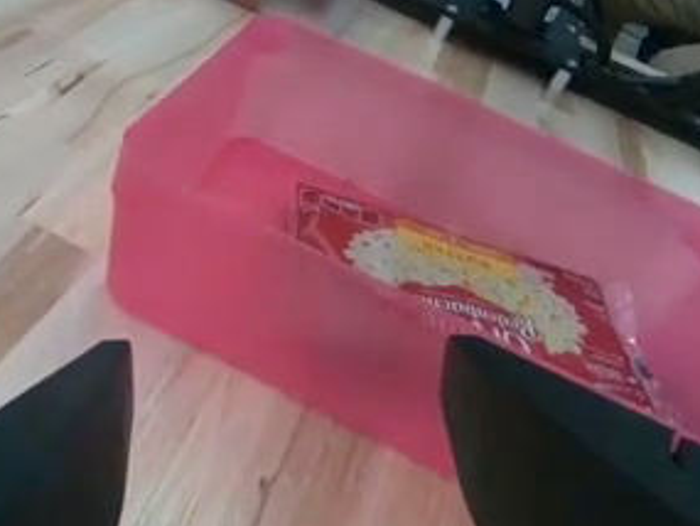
[request] Which of these two is further from the camera: point 11,43, point 175,247?
[reply] Point 11,43.
[request] Range to point 526,77?
[reply] 0.69 m.
[request] So how far away from us is point 330,195 in this picture?
[reply] 0.39 m.
[request] Point 87,109 or point 25,446, farther from camera?
[reply] Point 87,109.
[request] Tell me the distance from the viewpoint to point 308,185.
[reply] 0.39 m.
[request] Distance of point 175,247 relative to point 308,185?
[reply] 0.13 m.
